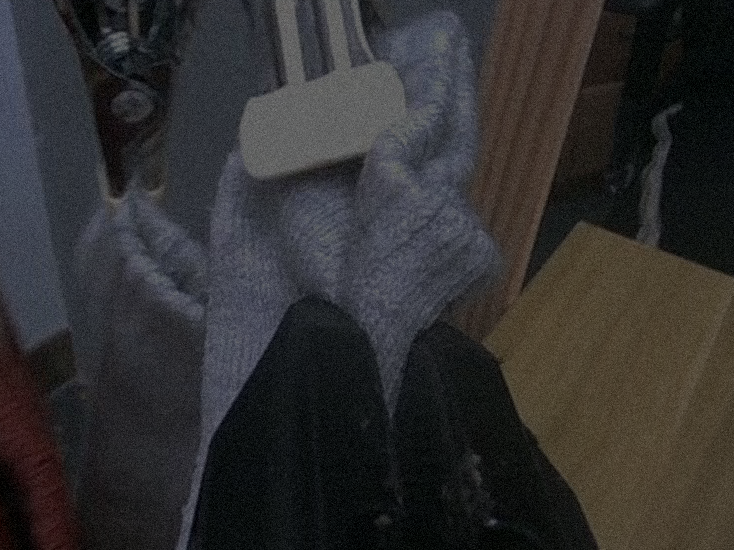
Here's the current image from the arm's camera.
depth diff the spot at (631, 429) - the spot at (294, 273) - 27.1 cm
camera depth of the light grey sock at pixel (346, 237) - 9.4 cm
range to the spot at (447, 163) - 9.9 cm
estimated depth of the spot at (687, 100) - 97.3 cm
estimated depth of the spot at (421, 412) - 7.6 cm
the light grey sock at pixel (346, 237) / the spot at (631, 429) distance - 31.2 cm
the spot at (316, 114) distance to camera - 10.2 cm
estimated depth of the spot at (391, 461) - 6.7 cm
